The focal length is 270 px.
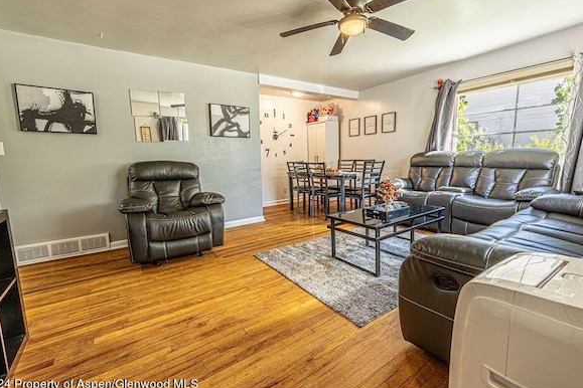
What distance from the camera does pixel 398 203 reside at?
8.77 feet

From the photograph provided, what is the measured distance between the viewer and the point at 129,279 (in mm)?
2373

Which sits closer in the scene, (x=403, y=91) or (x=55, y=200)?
(x=55, y=200)

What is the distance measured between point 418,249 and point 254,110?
3.40 metres

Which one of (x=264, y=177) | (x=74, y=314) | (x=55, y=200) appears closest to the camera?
(x=74, y=314)

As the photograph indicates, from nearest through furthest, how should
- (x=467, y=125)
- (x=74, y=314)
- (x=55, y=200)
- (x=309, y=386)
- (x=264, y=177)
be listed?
(x=309, y=386) < (x=74, y=314) < (x=55, y=200) < (x=467, y=125) < (x=264, y=177)

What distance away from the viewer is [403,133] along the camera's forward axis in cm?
474

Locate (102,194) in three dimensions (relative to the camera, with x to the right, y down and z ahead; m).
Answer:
(-2.16, 0.00, 3.09)

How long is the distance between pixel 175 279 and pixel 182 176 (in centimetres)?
138

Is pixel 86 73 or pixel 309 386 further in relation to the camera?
pixel 86 73

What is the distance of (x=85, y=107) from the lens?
9.52 feet

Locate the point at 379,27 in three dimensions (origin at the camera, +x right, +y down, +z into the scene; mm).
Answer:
(740, -1408, 2239)

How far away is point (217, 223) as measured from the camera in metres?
2.83

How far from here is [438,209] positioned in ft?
8.69

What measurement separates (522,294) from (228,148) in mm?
3674

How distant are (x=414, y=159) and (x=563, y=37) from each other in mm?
2048

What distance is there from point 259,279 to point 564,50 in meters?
4.13

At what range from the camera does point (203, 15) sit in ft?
7.73

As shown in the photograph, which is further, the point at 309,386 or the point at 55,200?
the point at 55,200

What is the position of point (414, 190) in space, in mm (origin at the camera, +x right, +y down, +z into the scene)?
(1803, -57, 3942)

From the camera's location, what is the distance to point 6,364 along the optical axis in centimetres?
133

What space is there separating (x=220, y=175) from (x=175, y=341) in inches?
101

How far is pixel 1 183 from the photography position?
263 centimetres
